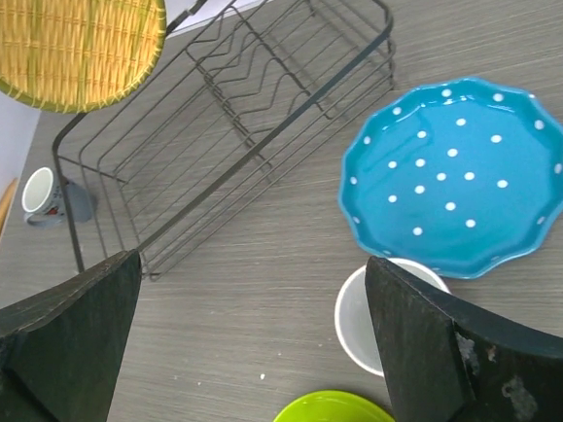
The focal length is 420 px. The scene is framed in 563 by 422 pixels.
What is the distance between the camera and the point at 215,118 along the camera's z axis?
0.585 meters

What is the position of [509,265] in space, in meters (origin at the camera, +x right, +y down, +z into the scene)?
(0.191, 0.046, 0.362)

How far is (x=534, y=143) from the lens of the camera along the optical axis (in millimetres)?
376

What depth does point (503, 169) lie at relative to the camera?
382mm

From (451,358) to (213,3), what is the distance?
68.8 cm

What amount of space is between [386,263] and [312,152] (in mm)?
370

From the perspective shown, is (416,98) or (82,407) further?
(416,98)

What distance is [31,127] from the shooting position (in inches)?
35.55

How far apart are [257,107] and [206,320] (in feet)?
0.913

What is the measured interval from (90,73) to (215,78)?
23.2 centimetres

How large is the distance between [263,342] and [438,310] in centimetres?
36.8

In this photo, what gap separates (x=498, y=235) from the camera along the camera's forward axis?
36.5 cm

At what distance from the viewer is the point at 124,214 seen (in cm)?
60.9

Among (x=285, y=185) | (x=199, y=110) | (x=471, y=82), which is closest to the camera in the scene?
(x=471, y=82)

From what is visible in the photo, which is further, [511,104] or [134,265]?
[511,104]

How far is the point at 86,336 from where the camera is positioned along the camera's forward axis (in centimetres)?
10.2

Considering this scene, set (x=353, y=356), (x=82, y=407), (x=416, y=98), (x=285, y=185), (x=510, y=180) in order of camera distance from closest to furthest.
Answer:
(x=82, y=407)
(x=353, y=356)
(x=510, y=180)
(x=416, y=98)
(x=285, y=185)

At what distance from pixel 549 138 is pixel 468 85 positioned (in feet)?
0.291

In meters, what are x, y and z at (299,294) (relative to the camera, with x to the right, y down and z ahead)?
(0.019, 0.087, 0.441)

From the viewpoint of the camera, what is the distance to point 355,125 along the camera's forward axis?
18.88 inches

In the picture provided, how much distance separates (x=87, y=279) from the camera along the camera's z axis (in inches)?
4.40

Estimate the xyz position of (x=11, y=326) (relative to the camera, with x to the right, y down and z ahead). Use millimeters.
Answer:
(-53, 23, 79)

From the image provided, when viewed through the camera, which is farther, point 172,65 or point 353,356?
point 172,65
